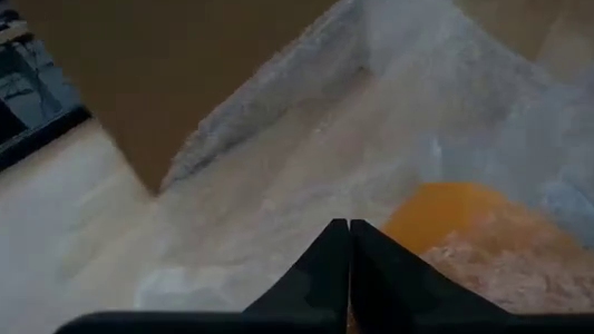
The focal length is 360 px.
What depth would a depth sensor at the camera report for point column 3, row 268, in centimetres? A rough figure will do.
around 26 cm
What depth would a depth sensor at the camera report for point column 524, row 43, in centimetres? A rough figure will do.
around 30 cm
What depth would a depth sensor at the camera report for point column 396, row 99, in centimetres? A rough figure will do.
around 28 cm
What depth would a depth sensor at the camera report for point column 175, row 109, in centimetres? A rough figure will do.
around 26 cm
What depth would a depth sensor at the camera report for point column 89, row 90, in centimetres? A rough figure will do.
around 23 cm
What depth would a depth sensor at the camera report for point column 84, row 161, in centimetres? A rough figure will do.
around 35 cm
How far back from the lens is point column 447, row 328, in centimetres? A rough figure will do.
around 4 cm
